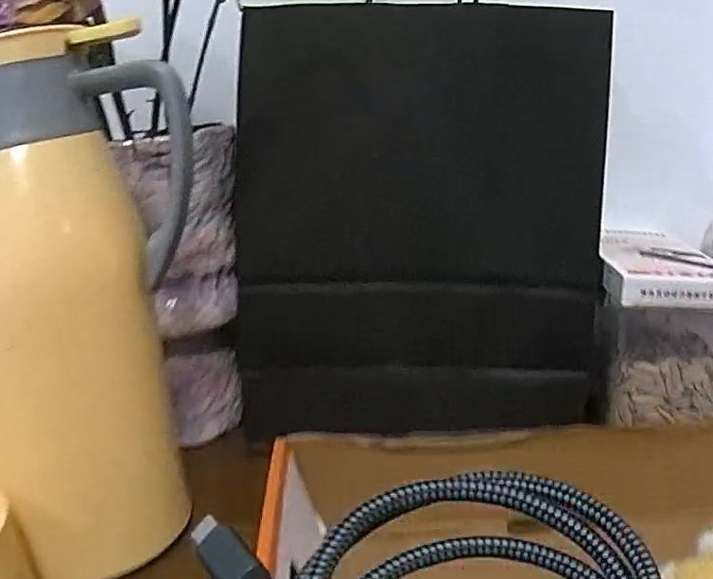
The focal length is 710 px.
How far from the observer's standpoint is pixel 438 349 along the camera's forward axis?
19.67 inches

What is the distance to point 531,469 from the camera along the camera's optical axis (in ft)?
1.29

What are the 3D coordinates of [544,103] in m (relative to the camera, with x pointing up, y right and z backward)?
(0.129, 0.119, -0.448)

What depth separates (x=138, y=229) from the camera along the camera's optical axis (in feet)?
1.25

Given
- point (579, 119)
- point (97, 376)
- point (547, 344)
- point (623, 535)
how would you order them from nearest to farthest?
point (623, 535), point (97, 376), point (579, 119), point (547, 344)

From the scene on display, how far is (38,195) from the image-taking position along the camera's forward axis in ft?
1.10

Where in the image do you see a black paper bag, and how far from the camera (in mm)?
(422,219), 481 mm

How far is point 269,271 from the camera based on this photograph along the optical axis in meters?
0.50

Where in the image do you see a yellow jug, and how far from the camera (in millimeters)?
[48,351], 341 millimeters

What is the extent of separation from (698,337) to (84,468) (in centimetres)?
42.1

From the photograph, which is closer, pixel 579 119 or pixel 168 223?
pixel 168 223

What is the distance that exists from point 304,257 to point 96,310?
174 mm

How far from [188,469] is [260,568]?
375mm

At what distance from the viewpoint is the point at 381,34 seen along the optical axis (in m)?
0.46

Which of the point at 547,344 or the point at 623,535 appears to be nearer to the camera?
the point at 623,535

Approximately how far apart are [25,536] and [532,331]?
1.184ft

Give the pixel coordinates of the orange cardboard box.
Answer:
(559, 465)

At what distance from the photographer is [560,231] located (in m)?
0.47

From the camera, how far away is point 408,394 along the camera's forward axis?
1.665 feet

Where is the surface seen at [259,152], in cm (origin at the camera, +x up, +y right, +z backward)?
(9.6, -6.8, -47.9)
